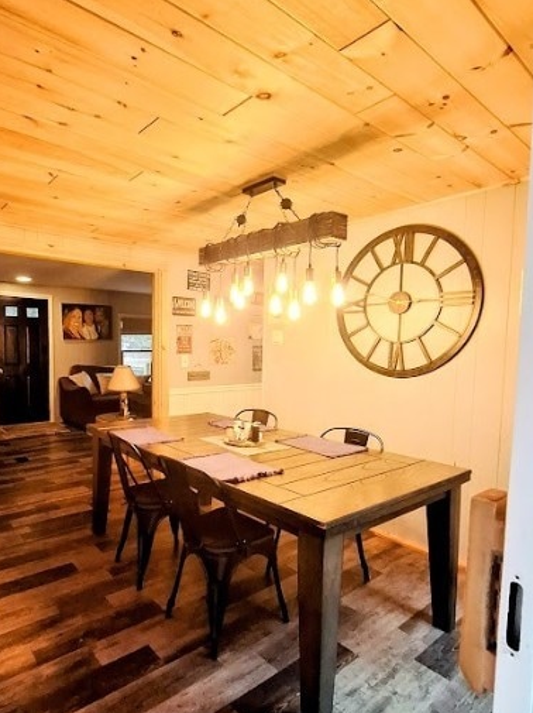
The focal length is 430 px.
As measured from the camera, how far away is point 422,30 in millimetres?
1374

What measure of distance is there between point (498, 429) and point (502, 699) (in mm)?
2376

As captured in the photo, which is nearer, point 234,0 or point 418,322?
point 234,0

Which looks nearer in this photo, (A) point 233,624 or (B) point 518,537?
(B) point 518,537

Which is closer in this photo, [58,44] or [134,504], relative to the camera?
[58,44]

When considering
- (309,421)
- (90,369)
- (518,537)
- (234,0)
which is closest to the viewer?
(518,537)

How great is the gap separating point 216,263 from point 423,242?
4.69 feet

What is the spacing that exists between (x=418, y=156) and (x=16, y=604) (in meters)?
3.09

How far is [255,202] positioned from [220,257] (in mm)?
533

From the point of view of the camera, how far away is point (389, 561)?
2.88 m

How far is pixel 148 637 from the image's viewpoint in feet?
6.24

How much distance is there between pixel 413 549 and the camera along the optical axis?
307 centimetres

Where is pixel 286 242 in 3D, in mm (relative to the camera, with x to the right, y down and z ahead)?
(82, -573, 2272)

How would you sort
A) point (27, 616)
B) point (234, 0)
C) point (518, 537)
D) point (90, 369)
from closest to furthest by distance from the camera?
point (518, 537), point (234, 0), point (27, 616), point (90, 369)

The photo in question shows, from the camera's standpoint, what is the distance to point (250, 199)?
2765mm

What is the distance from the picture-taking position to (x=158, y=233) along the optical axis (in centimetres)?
361

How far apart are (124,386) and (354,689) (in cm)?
276

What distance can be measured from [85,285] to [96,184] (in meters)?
5.30

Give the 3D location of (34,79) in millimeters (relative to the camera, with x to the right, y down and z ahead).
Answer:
(-828, -969, 1491)

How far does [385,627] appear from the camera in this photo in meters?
2.15

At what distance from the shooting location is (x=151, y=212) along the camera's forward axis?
302 centimetres

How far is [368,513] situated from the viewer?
164cm

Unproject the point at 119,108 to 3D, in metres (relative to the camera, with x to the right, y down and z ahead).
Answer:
(-0.59, -0.96, 1.69)
